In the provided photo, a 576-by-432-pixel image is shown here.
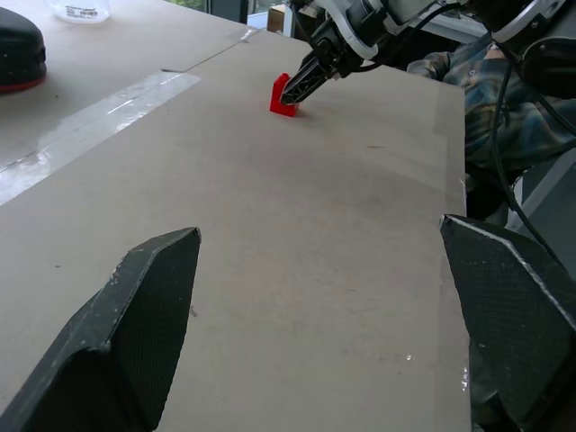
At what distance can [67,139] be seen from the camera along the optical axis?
13.05 inches

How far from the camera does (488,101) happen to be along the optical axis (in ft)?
2.53

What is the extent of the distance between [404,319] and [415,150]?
0.24 metres

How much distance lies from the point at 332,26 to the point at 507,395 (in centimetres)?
36.7

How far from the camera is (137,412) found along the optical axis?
2.52 inches

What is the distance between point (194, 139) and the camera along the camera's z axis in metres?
0.36

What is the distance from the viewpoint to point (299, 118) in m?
0.42

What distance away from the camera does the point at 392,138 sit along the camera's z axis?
42.3 centimetres

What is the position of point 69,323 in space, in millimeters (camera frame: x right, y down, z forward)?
(-38, 18, 61)

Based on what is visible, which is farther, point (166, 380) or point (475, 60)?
point (475, 60)

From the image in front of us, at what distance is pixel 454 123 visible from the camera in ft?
1.60

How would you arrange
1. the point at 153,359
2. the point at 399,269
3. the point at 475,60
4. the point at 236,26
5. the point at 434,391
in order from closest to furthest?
1. the point at 153,359
2. the point at 434,391
3. the point at 399,269
4. the point at 236,26
5. the point at 475,60

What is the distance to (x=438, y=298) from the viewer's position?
9.83 inches

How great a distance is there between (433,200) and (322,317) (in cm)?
18.1

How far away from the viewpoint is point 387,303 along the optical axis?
241mm

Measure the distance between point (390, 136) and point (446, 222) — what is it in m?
0.35

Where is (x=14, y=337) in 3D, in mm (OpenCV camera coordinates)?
(-152, 66, 194)

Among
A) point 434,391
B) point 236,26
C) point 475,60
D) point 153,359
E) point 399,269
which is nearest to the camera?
point 153,359

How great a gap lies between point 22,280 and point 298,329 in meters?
0.18

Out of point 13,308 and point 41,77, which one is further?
point 41,77

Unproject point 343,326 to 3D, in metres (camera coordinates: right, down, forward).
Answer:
(0.035, 0.069, 0.226)

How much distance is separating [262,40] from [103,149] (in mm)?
408

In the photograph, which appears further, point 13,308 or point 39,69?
point 39,69
